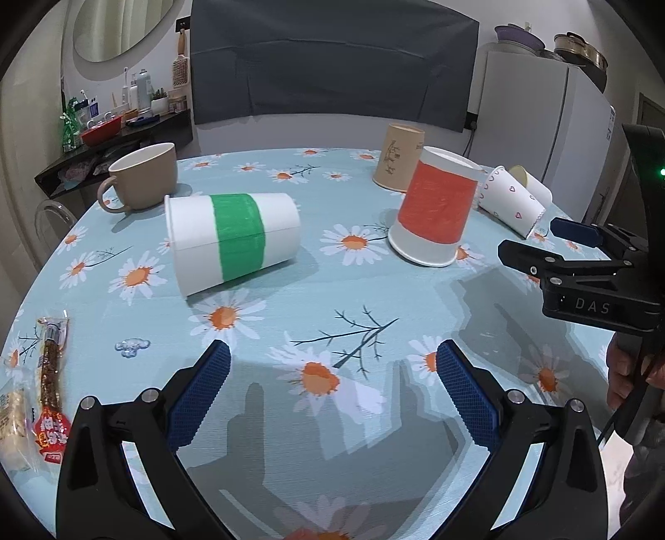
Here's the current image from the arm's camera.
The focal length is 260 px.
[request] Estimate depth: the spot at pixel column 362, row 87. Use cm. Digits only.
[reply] 79.4
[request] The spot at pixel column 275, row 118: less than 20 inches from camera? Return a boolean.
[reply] False
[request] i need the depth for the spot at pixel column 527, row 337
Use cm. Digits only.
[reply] 16.2
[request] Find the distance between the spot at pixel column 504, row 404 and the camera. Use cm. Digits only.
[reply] 6.1
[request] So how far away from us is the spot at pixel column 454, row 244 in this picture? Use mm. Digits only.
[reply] 209
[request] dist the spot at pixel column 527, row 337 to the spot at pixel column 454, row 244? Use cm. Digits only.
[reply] 10.6
